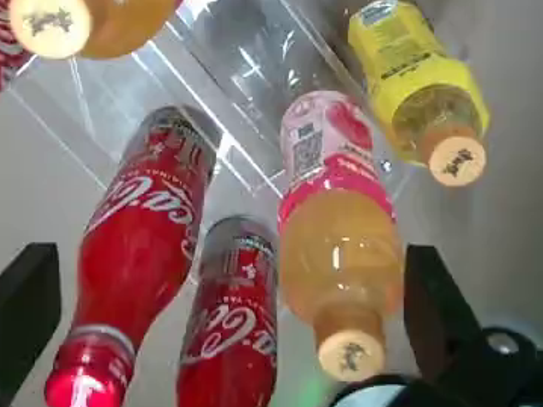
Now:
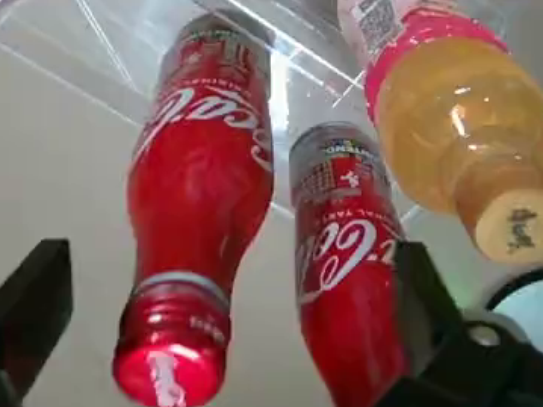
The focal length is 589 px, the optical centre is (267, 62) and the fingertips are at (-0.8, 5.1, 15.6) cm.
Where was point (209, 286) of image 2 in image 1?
[125, 341]
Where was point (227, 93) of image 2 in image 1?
[176, 190]
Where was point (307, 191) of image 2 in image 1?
[213, 270]
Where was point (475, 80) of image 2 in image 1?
[358, 235]
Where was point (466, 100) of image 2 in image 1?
[347, 247]
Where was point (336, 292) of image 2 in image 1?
[211, 362]
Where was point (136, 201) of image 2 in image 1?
[86, 262]
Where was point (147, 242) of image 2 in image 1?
[88, 298]
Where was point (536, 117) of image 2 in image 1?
[390, 278]
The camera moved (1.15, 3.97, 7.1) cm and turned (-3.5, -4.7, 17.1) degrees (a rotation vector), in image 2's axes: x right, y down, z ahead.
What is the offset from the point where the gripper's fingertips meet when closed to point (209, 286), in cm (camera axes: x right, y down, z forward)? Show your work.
Match in image 1: (125, 341)
Lens distortion: small
Corrected for the turn = (125, 341) rotated by (3.5, 4.7, -17.1) degrees = (257, 317)
Shift in x = 257 - 209 = 48 px
Pixels from centre = 257 - 267 = -10 px
Depth = (focal length × move right - pixels from centre × move ahead) / shift = (589 × 1.15 - (-10) × 7.1) / 48 = (677.35 - (-71)) / 48 = 748.35 / 48 = 15.6 cm
Right of the camera = (x - centre x) × depth / focal length = (209 - 267) × 15.6 / 589 = -1.5 cm
Down from the camera = (y - centre y) × depth / focal length = (286 - 62) × 15.6 / 589 = 5.9 cm
From the fingertips = (right, down, depth) - fingertips = (-1.5, 5.9, 15.6) - (-0.8, 5.1, 15.6) = (-0.7, 0.8, 0.0) cm
Between the fingers? yes
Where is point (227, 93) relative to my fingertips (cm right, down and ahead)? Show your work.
Match in image 1: (176, 190)
Lens distortion: small
Corrected for the turn = (176, 190) rotated by (3.5, 4.7, -17.1) degrees = (261, 166)
Shift in y = 166 - 93 = 73 px
Pixels from centre = 166 - 62 = 104 px
Depth = (focal length × move down - pixels from centre × move ahead) / shift = (589 × 3.97 - 104 × 7.1) / 73 = (2338.33 - 738.4) / 73 = 1599.93 / 73 = 21.9 cm
Right of the camera = (x - centre x) × depth / focal length = (227 - 267) × 21.9 / 589 = -1.5 cm
Down from the camera = (y - centre y) × depth / focal length = (93 - 62) × 21.9 / 589 = 1.2 cm
From the fingertips = (right, down, depth) - fingertips = (-1.5, 1.2, 21.9) - (-0.8, 5.1, 15.6) = (-0.7, -3.9, 6.3) cm
Between the fingers? no
